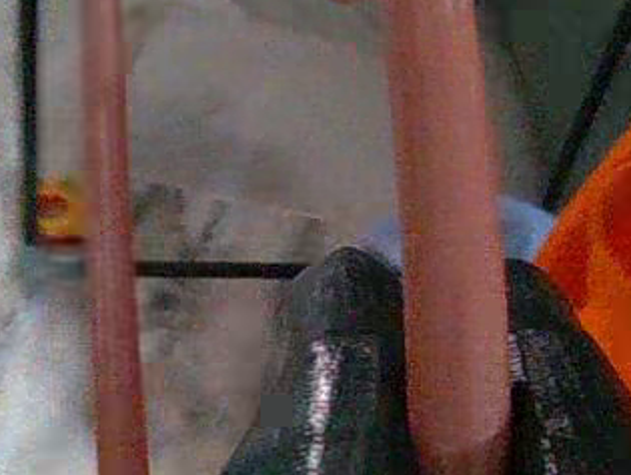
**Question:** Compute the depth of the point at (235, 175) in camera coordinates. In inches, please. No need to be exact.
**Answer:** around 37 inches

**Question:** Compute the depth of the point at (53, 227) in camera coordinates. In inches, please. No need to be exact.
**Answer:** around 33 inches

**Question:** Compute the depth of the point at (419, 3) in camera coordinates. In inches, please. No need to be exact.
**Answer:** around 3 inches

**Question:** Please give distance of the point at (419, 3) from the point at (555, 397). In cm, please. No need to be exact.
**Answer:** around 3 centimeters

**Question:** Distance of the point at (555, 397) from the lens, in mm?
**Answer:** around 62 millimeters

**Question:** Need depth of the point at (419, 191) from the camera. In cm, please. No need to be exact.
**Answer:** around 7 centimeters

